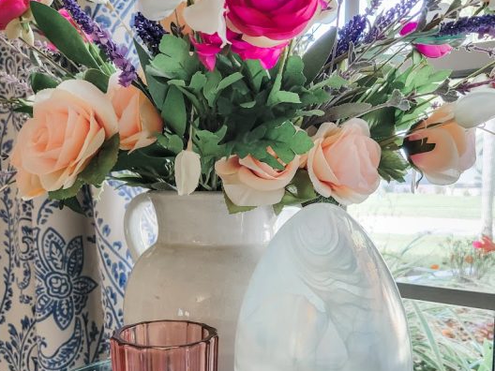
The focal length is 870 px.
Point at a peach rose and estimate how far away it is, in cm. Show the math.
Location: (61, 137)
Edge pixels: (20, 193), (97, 88)
Span in the image = sqrt((97 - 20)^2 + (193 - 88)^2) = 130 px
Physical span: about 10.1 cm
Distance from the camera = focal length * physical span / span in the image = 870 * 10.1 / 130 = 67.6 cm
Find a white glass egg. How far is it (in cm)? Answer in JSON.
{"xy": [323, 342], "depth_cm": 63.1}
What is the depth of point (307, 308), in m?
0.638
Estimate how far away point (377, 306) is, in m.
0.642
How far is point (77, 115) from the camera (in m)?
0.668
